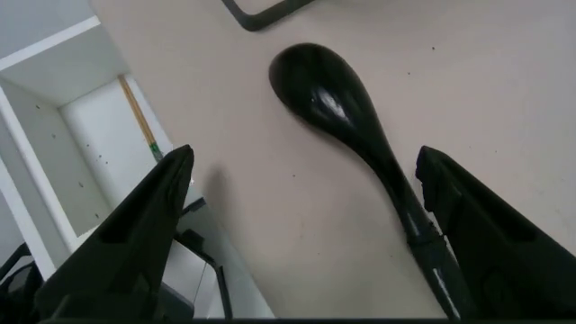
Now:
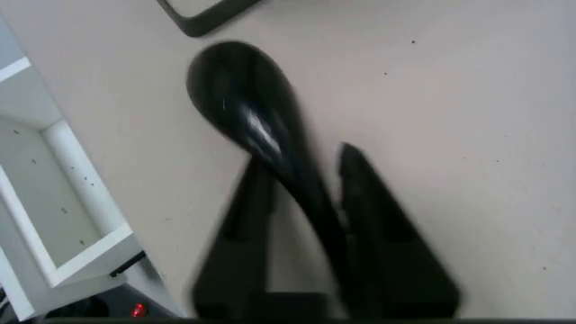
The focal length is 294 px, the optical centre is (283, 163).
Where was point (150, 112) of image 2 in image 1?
[216, 88]
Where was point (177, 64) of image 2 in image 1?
[239, 50]
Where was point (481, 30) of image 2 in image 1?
[488, 43]
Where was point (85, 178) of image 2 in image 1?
[99, 156]
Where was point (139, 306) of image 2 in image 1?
hidden
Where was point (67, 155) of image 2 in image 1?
[83, 132]
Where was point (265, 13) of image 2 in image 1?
[313, 15]
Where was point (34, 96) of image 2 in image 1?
[58, 74]
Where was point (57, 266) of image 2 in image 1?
[76, 234]
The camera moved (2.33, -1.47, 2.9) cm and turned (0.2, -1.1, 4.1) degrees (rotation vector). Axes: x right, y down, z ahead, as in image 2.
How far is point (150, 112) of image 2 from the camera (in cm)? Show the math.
Same point in image 1: (216, 88)
Lens distortion: small
With the camera's turn undone = (216, 88) rotated by (-0.2, 1.1, -4.1) degrees = (217, 94)
Disparity in x = 217 - 150 = 67 px
Pixels from centre = 217 - 283 = -66 px
Depth = (focal length * move right - pixels from centre * move ahead) / disparity = (294 * 2.33 - (-66) * 2.9) / 67 = (685.02 - (-191.4)) / 67 = 876.42 / 67 = 13.1 cm
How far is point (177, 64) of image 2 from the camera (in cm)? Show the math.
Same point in image 1: (239, 50)
Lens distortion: small
With the camera's turn undone = (239, 50) rotated by (-0.2, 1.1, -4.1) degrees = (237, 55)
Disparity in x = 237 - 177 = 60 px
Pixels from centre = 237 - 283 = -46 px
Depth = (focal length * move right - pixels from centre * move ahead) / disparity = (294 * 2.33 - (-46) * 2.9) / 60 = (685.02 - (-133.4)) / 60 = 818.42 / 60 = 13.6 cm
